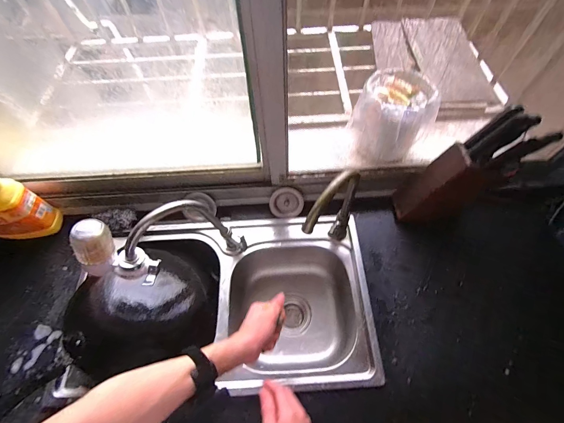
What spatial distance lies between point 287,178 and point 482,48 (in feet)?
2.724

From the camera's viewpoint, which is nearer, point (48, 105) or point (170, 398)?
point (170, 398)

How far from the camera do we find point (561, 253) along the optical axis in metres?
0.645

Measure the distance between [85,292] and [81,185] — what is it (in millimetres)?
257

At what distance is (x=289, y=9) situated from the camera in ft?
3.231

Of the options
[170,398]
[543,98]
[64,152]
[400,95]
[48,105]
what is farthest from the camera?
[64,152]

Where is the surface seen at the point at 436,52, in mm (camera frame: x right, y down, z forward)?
(535, -549, 970)

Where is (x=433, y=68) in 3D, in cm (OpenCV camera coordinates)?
(50.9, -48.0, 94.4)

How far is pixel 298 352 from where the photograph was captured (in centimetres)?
77.0

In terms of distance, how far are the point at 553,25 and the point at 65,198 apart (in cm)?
129.2

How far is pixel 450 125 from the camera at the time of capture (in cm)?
82.0

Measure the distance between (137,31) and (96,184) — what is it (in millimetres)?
791

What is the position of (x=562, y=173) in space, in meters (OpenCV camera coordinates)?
(0.677, -0.092, 0.682)

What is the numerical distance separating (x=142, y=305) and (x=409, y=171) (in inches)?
26.14

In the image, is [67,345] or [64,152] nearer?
[67,345]

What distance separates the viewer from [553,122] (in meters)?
0.705

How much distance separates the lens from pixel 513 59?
0.819m

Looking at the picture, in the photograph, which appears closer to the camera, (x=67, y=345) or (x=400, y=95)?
(x=67, y=345)

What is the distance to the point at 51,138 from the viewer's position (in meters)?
0.980

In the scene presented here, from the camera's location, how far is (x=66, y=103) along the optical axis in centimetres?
96.7

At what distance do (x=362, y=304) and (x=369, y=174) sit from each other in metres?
0.302

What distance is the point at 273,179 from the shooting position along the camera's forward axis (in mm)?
702

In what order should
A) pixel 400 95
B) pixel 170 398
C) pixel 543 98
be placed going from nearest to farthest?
pixel 170 398
pixel 400 95
pixel 543 98
